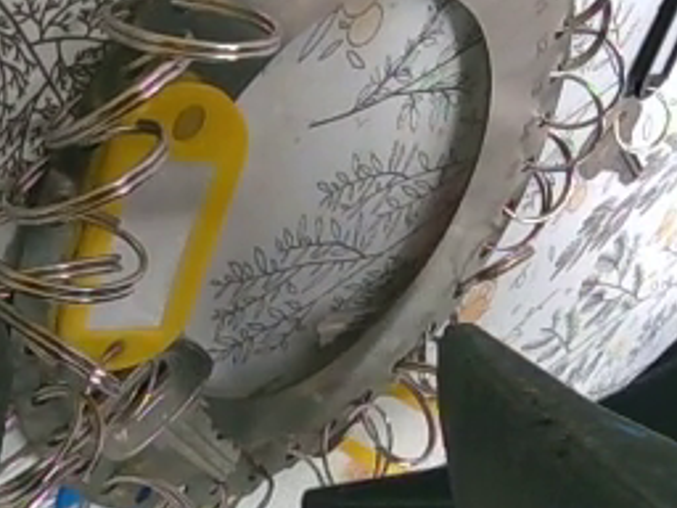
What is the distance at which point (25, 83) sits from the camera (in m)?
0.128

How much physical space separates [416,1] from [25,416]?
99 millimetres

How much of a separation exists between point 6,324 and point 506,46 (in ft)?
0.371

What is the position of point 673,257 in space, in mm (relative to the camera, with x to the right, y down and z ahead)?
(131, 1, 425)

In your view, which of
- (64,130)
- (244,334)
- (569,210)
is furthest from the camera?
(569,210)

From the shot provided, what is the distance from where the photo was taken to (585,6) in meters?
0.240

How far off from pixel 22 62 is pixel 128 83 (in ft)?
0.057

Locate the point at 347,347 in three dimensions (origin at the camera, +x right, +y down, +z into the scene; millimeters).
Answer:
(1, 21, 232)

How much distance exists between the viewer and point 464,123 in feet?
0.746

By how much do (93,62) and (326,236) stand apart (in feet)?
0.267

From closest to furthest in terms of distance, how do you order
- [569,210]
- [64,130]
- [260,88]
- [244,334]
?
[64,130] < [260,88] < [244,334] < [569,210]

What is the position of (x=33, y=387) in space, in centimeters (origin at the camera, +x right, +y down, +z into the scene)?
(-4.7, 2.1, 15.6)

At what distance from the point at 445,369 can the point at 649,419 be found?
3.2 cm

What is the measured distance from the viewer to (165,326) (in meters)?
0.164

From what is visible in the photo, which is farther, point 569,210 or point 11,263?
point 569,210

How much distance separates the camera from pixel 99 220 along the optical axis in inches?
5.61

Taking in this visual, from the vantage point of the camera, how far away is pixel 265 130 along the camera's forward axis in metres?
0.173

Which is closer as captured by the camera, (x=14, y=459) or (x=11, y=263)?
(x=11, y=263)

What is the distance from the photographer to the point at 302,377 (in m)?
0.226

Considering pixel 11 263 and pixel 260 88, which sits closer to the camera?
pixel 11 263

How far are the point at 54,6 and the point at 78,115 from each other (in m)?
0.018

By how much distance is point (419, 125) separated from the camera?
0.212 meters

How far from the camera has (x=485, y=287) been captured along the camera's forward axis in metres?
0.288
